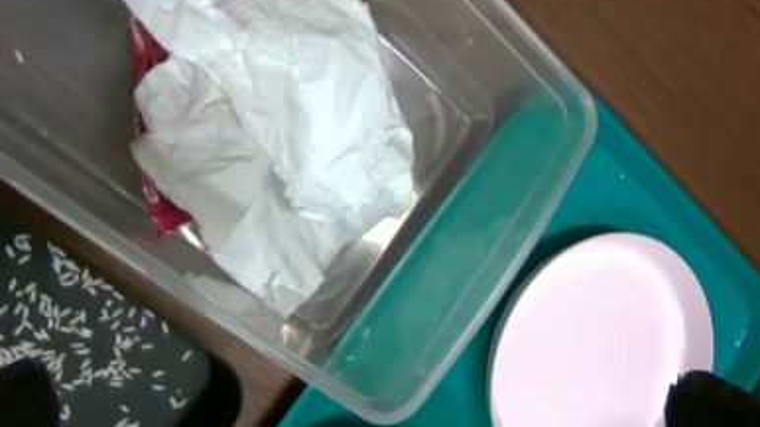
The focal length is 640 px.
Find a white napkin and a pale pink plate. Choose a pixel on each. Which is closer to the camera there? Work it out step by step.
White napkin: pixel (276, 150), depth ≈ 30.6 cm
Pale pink plate: pixel (605, 331), depth ≈ 44.4 cm
Depths: 30.6 < 44.4
Closer: white napkin
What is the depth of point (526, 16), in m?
0.42
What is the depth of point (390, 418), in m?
0.28
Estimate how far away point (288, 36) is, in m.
0.30
